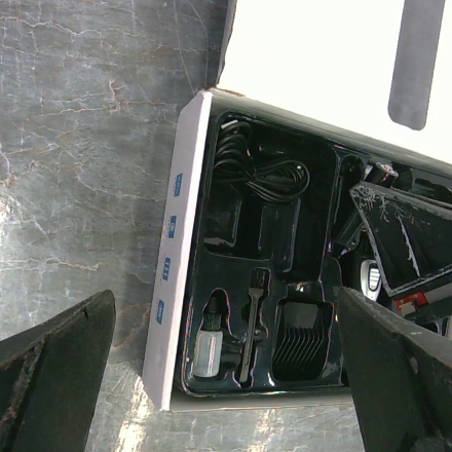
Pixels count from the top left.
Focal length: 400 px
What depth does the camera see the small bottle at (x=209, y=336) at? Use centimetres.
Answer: 27.2 cm
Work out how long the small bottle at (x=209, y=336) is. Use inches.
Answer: 2.2 in
